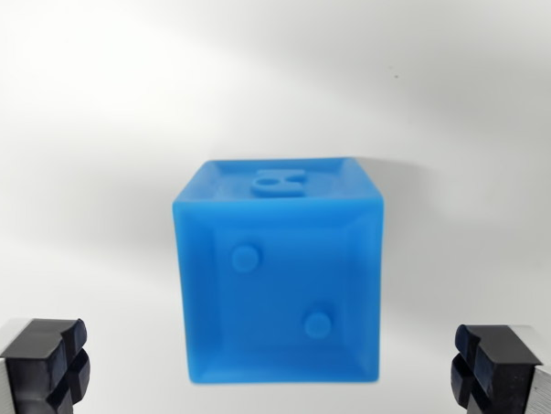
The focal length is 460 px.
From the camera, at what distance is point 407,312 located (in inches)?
6.96

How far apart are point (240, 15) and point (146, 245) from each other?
8.7 centimetres

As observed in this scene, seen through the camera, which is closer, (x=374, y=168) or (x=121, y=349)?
(x=374, y=168)

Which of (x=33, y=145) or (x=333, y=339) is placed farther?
(x=33, y=145)

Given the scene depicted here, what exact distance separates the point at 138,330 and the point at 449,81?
145mm

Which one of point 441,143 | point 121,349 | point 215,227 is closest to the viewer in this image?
point 215,227

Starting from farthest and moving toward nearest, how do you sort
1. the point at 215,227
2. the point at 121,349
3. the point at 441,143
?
1. the point at 121,349
2. the point at 441,143
3. the point at 215,227

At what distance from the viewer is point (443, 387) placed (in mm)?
185

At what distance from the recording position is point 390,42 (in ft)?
0.497

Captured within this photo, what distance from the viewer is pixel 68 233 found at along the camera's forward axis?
17.1 cm

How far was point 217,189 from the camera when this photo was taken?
0.128 meters

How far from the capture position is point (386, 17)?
5.89 inches

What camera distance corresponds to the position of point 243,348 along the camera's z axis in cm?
12.6

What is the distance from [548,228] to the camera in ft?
0.548

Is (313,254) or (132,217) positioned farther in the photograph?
(132,217)

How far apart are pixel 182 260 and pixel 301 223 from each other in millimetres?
32

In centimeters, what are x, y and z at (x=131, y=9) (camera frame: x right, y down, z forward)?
(-4.6, -6.3, 15.1)

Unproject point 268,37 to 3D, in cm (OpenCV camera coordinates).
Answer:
(-0.2, -5.5, 15.2)

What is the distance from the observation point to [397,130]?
15.9cm

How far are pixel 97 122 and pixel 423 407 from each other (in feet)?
0.545

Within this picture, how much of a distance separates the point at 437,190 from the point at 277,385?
0.324 feet

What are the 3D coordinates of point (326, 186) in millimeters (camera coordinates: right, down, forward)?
(14, -6, 129)

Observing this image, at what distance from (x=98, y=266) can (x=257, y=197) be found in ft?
0.280
